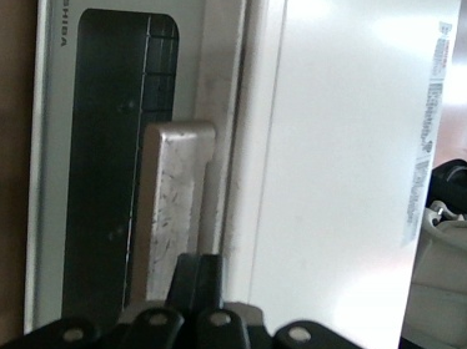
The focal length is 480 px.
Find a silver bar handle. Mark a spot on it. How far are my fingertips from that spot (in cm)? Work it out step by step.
Where the fingertips would meet: pixel (207, 273), depth ≈ 15.5 cm
Silver bar handle: pixel (176, 205), depth ≈ 18.3 cm
Forward = object depth − fingertip depth = 18.3 − 15.5 = 2.8 cm
Right of the fingertips ≈ -1.4 cm
Down from the fingertips ≈ -1.6 cm
Total distance = √(forward² + right² + down²) = √(2.8² + (-1.4)² + (-1.6)²) = 3.5 cm
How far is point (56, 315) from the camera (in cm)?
31.5
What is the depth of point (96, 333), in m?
0.107
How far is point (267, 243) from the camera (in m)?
0.204
